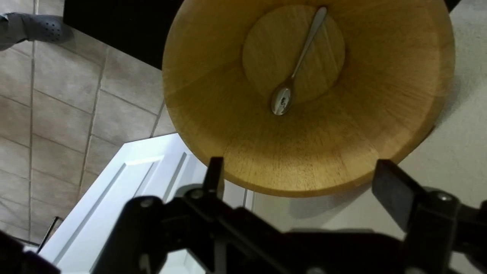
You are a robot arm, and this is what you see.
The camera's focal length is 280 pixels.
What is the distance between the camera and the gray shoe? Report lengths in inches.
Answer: 43.5
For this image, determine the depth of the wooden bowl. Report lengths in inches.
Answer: 14.9
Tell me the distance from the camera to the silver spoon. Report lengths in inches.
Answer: 17.9
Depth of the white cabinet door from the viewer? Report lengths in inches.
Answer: 52.3
